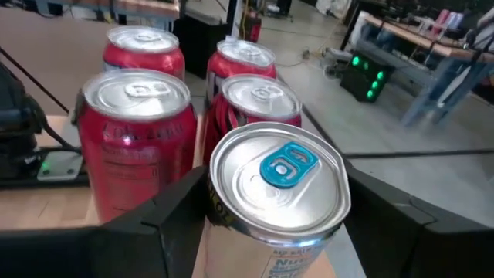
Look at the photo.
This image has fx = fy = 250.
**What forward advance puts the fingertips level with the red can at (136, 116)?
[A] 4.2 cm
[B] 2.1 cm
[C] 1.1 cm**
B

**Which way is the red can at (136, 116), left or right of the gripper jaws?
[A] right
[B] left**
B

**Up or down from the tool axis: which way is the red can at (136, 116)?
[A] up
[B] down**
A

